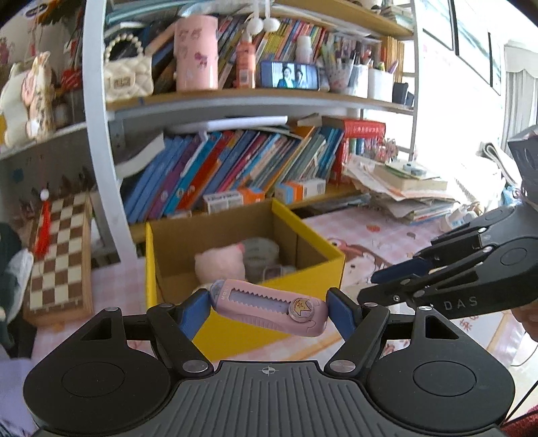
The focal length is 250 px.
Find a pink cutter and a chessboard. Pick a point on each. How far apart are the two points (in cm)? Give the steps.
Pink cutter: at (269, 308), depth ≈ 13.8 cm
Chessboard: at (61, 252), depth ≈ 34.1 cm
Gap across the image ≈ 38.3 cm
Depth gap = 34.1 - 13.8 = 20.3 cm
Total distance = sqrt(gap across the image^2 + depth gap^2) = sqrt(38.3^2 + 20.3^2) = 43.3 cm
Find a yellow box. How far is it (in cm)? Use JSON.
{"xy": [246, 337], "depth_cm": 29.1}
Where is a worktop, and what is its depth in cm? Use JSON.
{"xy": [366, 233], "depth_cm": 58.5}
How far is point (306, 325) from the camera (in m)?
0.130
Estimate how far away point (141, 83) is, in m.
0.366
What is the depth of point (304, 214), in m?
0.807
